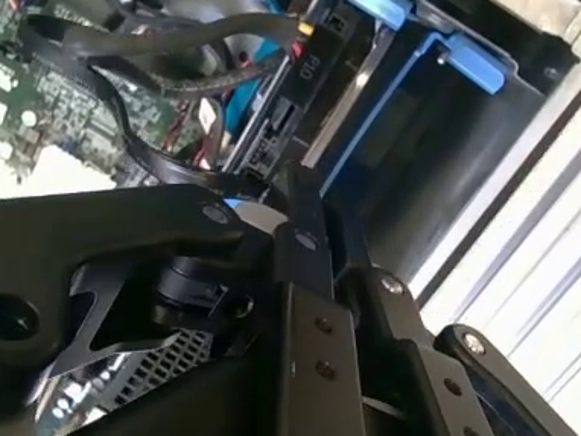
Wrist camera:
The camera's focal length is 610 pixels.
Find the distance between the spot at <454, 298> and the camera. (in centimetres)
The spot at <454, 298> sits about 35.7 cm away.
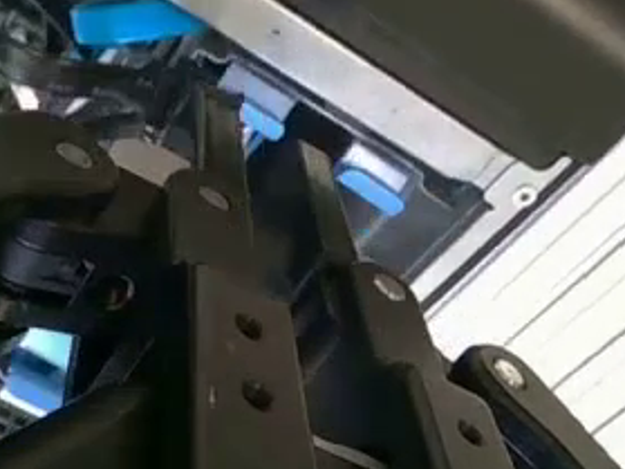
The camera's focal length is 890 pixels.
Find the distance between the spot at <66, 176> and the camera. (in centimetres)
The spot at <66, 176> sits about 10.5 cm away.
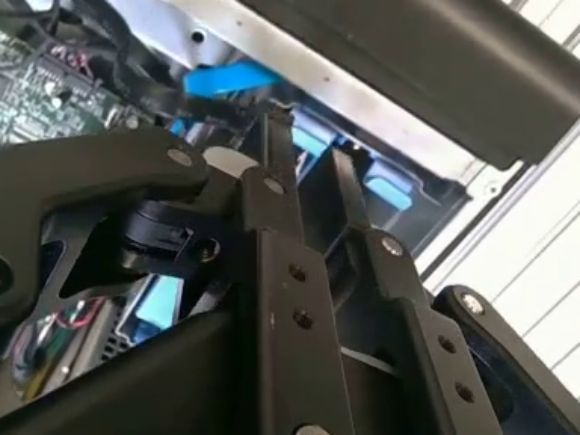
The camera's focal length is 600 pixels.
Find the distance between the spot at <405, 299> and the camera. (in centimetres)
The spot at <405, 299> sits about 10.3 cm away.
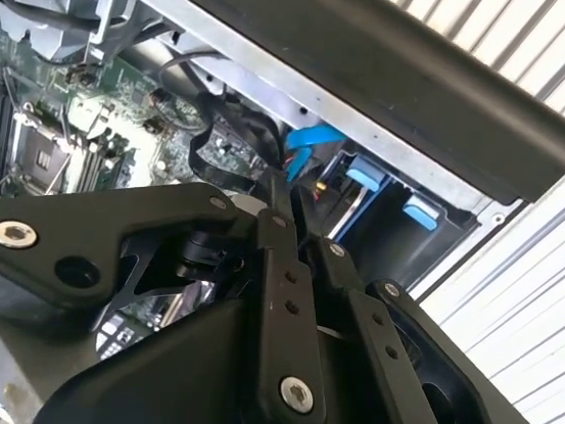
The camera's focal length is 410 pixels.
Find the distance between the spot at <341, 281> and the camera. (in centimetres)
The spot at <341, 281> sits about 11.2 cm away.
